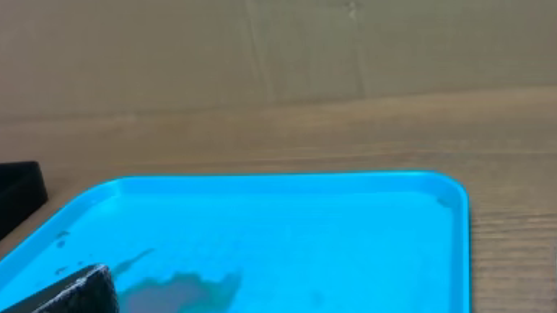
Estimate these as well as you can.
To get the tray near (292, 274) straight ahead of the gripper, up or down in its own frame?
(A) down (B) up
(A) down
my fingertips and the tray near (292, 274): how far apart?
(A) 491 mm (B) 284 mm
(B) 284 mm
